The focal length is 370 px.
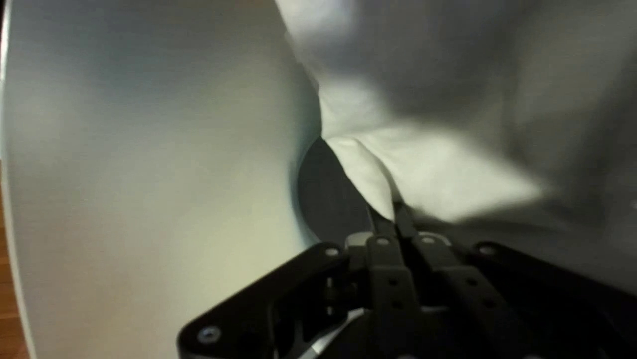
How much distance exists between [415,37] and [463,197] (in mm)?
89

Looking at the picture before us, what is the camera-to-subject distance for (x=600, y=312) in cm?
9.3

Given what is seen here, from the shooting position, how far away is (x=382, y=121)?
200 millimetres

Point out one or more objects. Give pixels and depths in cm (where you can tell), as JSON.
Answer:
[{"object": "jug", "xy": [150, 174]}, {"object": "towel", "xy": [448, 148], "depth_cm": 20.6}]

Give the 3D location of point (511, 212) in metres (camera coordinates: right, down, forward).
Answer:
(0.107, 0.017, 0.205)

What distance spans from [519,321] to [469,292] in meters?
0.015

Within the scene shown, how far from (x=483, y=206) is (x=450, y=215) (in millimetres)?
19

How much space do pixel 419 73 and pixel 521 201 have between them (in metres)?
0.092

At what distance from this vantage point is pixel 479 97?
199 millimetres

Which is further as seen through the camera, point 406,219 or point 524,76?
point 524,76

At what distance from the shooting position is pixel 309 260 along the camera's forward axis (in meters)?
0.115

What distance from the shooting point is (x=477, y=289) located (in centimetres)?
9.4

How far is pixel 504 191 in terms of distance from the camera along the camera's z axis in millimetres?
204

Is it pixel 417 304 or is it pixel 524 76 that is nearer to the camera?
pixel 417 304

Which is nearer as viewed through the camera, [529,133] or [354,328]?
[354,328]

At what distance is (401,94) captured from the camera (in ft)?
0.629

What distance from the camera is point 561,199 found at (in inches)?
8.09

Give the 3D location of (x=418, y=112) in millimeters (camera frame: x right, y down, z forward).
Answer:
(53, -37, 198)
